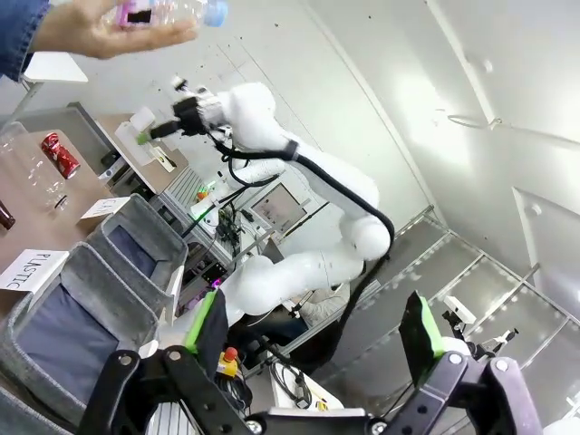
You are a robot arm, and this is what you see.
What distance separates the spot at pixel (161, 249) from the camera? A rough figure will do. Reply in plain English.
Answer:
Roughly 3 ft.
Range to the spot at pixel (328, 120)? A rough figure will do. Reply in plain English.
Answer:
Estimated at 12 ft.
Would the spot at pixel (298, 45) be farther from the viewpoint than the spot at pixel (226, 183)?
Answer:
Yes
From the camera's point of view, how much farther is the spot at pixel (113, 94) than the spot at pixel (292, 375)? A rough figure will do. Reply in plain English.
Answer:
Approximately 6 ft.
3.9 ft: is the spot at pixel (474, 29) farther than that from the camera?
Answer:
Yes
